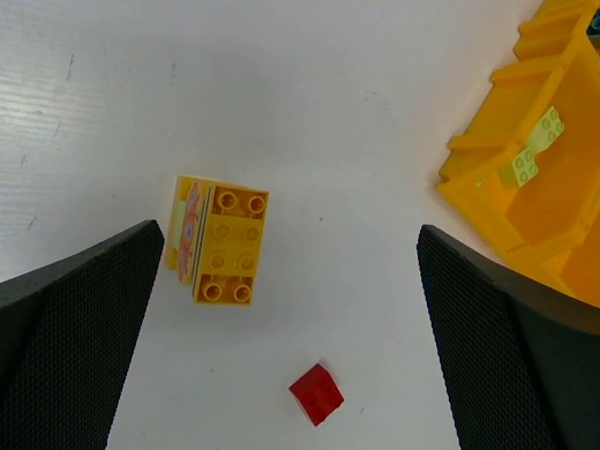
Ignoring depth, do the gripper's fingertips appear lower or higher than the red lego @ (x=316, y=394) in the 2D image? higher
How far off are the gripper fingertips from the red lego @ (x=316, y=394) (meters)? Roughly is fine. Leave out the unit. 0.26
